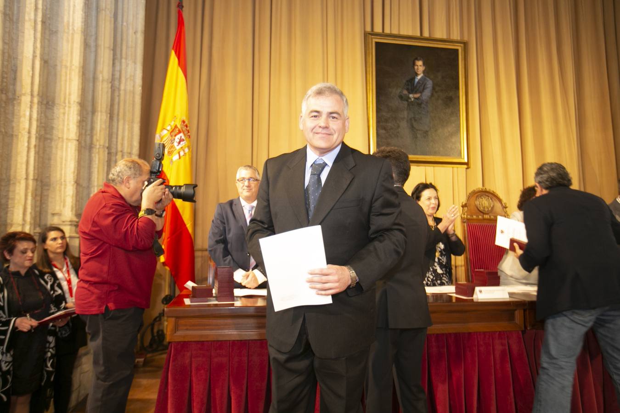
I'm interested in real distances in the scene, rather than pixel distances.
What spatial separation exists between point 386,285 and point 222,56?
4251 mm

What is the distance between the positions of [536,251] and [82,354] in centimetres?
329

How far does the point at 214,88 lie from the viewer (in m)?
5.41

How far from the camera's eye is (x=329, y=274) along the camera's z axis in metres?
1.31

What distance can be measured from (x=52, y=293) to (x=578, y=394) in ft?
10.4

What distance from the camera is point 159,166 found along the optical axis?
2482 mm

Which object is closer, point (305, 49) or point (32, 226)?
point (32, 226)

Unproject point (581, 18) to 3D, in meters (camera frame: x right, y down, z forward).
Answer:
(3.96, -2.75, 6.57)

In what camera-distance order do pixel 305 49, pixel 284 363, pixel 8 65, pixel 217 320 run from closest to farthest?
pixel 284 363 → pixel 217 320 → pixel 8 65 → pixel 305 49

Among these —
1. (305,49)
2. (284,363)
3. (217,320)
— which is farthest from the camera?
(305,49)

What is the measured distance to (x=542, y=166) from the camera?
2482mm

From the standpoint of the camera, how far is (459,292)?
2.74m

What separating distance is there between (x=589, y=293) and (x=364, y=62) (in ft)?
14.1

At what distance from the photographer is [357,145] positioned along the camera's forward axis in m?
5.57

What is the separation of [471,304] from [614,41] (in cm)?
621

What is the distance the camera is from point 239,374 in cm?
222

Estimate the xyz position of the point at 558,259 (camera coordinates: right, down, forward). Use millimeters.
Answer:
(1256, 266, 2275)

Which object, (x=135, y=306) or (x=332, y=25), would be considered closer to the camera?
(x=135, y=306)

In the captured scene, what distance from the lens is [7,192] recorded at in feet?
10.0

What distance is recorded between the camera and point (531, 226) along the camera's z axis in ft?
7.73

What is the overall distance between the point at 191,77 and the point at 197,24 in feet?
2.09

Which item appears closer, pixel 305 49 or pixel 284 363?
pixel 284 363

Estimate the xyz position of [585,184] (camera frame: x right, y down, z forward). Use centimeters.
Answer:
(388, -31, 632)
